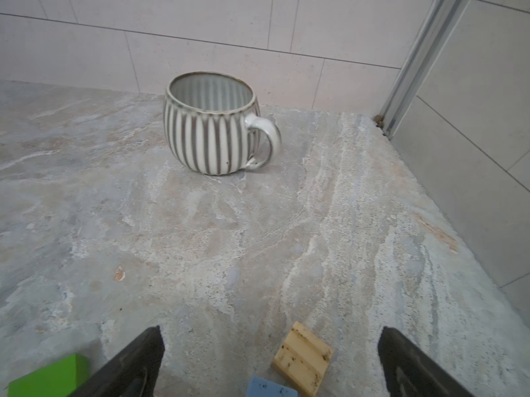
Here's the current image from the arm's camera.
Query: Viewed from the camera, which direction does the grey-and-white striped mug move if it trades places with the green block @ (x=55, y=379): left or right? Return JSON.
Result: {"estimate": "left"}
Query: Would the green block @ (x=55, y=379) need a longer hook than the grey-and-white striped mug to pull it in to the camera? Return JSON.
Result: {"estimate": "no"}
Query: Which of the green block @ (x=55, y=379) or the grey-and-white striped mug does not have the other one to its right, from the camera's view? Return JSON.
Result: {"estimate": "the grey-and-white striped mug"}
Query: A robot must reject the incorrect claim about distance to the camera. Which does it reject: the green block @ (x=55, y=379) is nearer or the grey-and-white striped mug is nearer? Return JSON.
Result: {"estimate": "the grey-and-white striped mug is nearer"}
